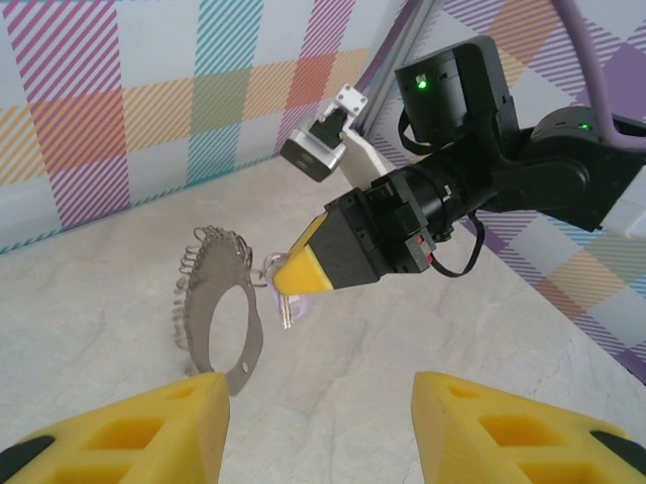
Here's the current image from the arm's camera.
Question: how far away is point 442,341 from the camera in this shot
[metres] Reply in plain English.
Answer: Looking through the camera, point 442,341 is about 0.549m away.

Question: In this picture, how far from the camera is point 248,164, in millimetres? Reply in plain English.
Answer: Looking through the camera, point 248,164 is about 676mm away.

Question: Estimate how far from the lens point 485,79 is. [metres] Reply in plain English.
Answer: From the viewpoint of this photo, point 485,79 is 0.261m away.

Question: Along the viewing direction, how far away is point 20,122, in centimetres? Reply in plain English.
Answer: Point 20,122 lies at roughly 36.9cm from the camera.

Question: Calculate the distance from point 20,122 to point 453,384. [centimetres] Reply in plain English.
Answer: Straight-line distance, point 20,122 to point 453,384: 44.4cm.

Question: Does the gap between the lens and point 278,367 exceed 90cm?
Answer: nope

